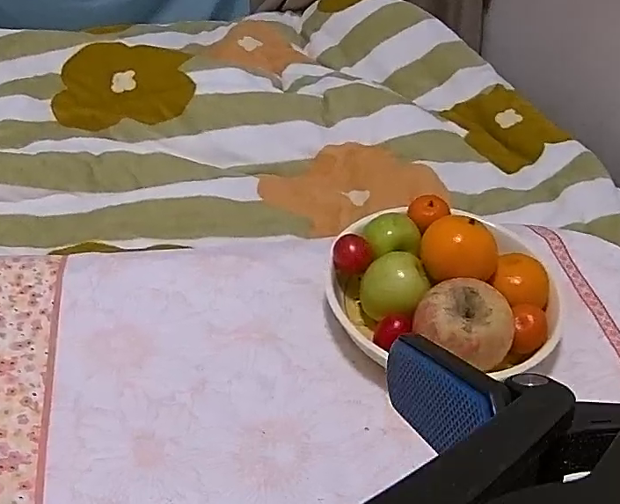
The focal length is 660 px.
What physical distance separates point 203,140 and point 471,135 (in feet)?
1.526

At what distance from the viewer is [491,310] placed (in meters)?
0.444

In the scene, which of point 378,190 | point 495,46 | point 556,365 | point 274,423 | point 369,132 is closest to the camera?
point 274,423

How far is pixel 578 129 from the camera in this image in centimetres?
137.9

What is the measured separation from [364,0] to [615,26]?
0.546 meters

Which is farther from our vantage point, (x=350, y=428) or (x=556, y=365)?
(x=556, y=365)

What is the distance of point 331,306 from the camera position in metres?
0.482

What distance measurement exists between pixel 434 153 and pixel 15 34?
85.2 centimetres

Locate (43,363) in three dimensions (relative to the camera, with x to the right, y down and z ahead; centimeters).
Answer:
(-19.2, 8.5, 45.0)

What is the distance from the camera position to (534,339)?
1.537 ft

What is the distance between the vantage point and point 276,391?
458 mm

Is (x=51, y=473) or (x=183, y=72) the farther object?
(x=183, y=72)

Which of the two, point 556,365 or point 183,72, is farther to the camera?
point 183,72

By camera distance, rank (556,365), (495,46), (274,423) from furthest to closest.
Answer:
(495,46)
(556,365)
(274,423)

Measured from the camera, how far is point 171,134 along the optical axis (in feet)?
3.347

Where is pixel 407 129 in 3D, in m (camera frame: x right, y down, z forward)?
(0.164, -0.196, 1.060)

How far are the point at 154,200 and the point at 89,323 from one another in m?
0.438

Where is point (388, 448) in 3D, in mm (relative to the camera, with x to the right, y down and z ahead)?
(56, 132, 429)

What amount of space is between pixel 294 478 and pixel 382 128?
757mm

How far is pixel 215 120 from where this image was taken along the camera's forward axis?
1031mm

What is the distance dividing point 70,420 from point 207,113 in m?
0.707

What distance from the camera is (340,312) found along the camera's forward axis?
18.71 inches

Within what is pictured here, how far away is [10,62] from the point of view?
3.712ft
